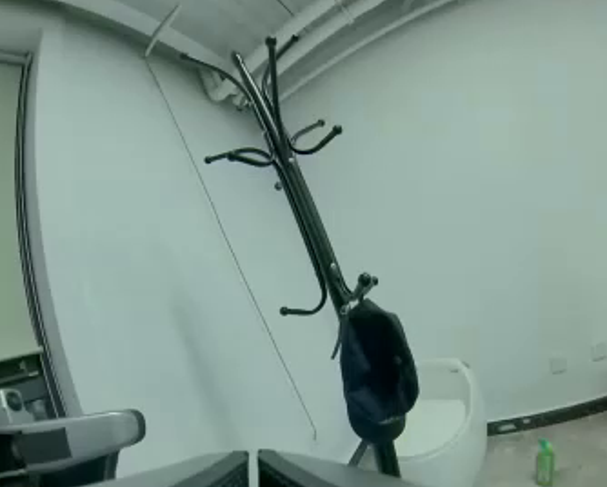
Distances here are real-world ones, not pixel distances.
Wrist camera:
Q: How far from the point at (457,255) is the point at (337,395)?
A: 1.05 metres
Q: Distance from the point at (371,177) to the point at (80,86)?
A: 1.62 metres
Q: What's the depth to the point at (337,395)?
A: 1.44 metres
